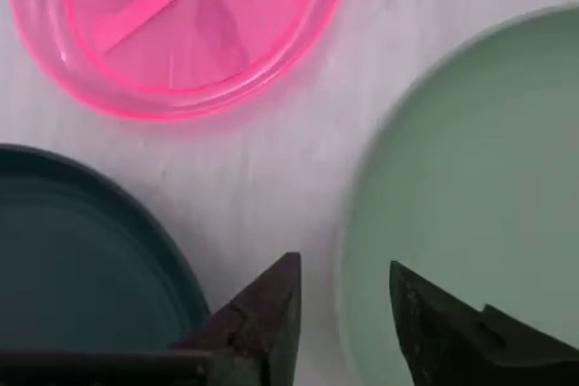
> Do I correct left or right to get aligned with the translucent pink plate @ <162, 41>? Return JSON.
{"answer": "left"}
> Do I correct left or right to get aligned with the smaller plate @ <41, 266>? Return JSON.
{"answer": "left"}
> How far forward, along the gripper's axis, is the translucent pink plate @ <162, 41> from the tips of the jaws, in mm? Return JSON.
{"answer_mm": 109}
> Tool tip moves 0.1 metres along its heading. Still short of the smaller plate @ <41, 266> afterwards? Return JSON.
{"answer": false}
